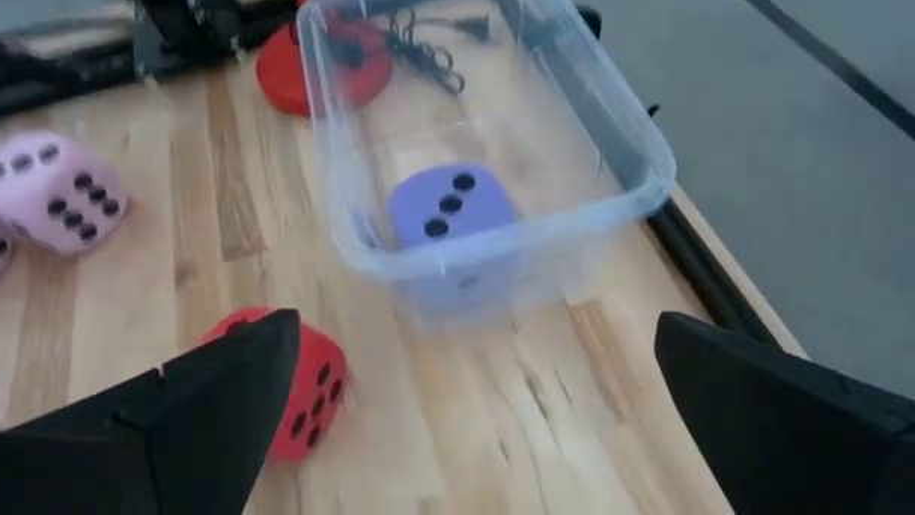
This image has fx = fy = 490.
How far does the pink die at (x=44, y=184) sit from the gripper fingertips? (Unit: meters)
Straight-line range from the fingertips to the pink die at (x=44, y=184): 0.443 meters.
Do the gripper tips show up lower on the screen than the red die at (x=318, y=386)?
No.
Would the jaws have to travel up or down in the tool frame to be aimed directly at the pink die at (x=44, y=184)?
In the end effector's frame, pointing straight at the pink die at (x=44, y=184) requires the gripper to move down.
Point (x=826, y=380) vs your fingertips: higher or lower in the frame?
In the frame, point (x=826, y=380) appears lower than the fingertips.
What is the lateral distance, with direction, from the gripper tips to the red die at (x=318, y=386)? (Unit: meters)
The TCP must translate sideways to align with the red die at (x=318, y=386), by 0.086 meters left.
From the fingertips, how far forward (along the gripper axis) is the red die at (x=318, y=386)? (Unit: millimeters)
The along-axis distance from the fingertips to the red die at (x=318, y=386) works out to 167 millimeters.
